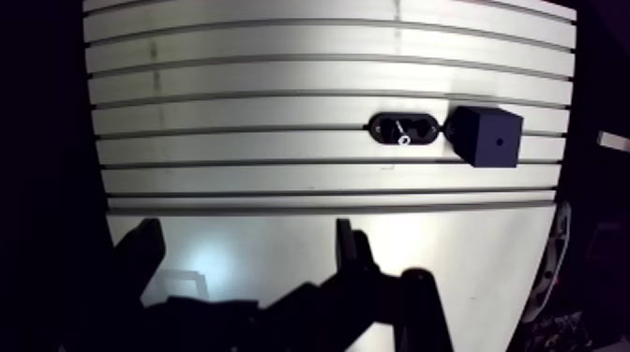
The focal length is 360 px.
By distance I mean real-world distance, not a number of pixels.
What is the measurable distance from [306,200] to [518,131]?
0.331 m

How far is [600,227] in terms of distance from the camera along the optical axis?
1.729 meters

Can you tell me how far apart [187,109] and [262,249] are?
9.62 inches

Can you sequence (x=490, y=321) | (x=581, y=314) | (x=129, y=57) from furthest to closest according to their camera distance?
(x=581, y=314) > (x=490, y=321) > (x=129, y=57)

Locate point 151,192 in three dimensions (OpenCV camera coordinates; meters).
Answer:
(-0.253, 0.010, 0.531)

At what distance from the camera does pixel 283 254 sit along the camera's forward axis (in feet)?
1.849

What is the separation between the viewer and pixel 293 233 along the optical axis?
550 mm

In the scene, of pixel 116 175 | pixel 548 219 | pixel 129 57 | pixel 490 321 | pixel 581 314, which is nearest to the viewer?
pixel 129 57

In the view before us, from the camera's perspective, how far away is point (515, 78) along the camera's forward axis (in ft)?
1.570

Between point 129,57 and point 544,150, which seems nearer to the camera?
point 129,57

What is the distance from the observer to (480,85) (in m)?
0.483

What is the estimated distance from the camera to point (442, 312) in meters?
0.100

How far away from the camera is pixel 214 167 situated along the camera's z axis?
0.520 m

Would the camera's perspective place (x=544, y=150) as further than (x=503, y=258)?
No

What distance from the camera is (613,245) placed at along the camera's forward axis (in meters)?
1.796

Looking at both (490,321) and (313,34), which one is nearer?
(313,34)

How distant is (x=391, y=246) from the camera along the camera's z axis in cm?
55.7

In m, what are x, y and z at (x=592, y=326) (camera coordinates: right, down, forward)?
(2.159, 1.082, 1.977)

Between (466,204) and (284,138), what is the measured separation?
0.314 meters

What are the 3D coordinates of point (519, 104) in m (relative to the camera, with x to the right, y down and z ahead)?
(0.335, -0.131, 0.496)

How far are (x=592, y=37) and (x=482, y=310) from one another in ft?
5.054

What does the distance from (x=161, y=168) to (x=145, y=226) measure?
0.400 m

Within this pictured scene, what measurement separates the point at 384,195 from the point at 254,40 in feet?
0.979
